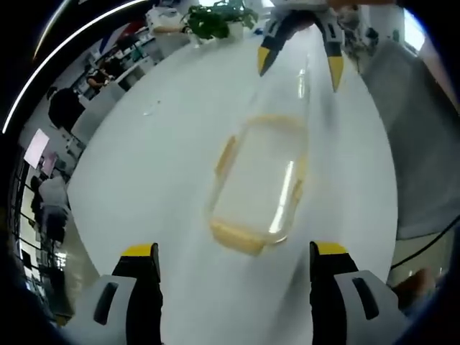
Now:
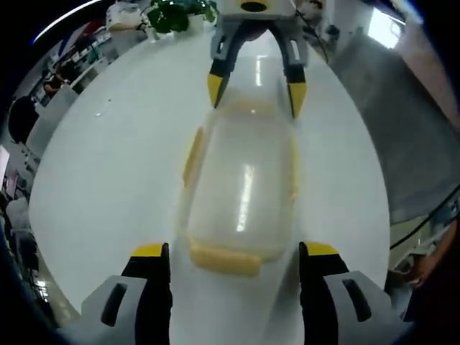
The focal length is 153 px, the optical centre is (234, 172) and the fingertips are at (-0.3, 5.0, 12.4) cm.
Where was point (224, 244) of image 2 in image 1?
[239, 225]
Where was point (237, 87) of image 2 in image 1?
[272, 98]
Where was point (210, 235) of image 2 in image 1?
[230, 217]
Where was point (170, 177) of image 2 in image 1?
[203, 175]
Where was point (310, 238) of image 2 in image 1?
[321, 239]
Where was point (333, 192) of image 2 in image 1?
[345, 199]
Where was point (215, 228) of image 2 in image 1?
[236, 213]
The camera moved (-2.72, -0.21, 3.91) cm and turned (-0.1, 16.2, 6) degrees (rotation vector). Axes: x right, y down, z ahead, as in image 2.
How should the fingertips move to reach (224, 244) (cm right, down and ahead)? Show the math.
Same point in image 1: (239, 225)
Lens distortion: small
With the camera's turn undone = (239, 225) rotated by (0.1, -16.2, -6) degrees = (201, 228)
Disparity in x = 201 - 224 = -23 px
Pixels from centre = 201 - 234 = -33 px
Depth = (focal length × move right - pixels from centre × move ahead) / disparity = (153 × (-2.72) - (-33) × 3.91) / (-23) = (-416.16 - (-129.03)) / (-23) = -287.13 / (-23) = 12.5 cm
Right of the camera ≈ -0.9 cm
Down from the camera ≈ 6.3 cm
From the fingertips = (right, down, depth) - fingertips = (-0.9, 6.3, 12.5) - (-0.3, 5.0, 12.4) = (-0.6, 1.3, 0.1) cm
Would the fingertips close on that exact spot? maybe
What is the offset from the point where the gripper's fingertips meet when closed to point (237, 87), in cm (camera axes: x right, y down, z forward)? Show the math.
Same point in image 1: (272, 98)
Lens distortion: too large to triangulate
Depth by eye ≈ 23.5 cm
Right of the camera ≈ 0.5 cm
Down from the camera ≈ -14.7 cm
From the fingertips = (right, down, depth) - fingertips = (0.5, -14.7, 23.5) - (-0.3, 5.0, 12.4) = (0.8, -19.7, 11.1) cm
Would the fingertips close on that exact spot? no
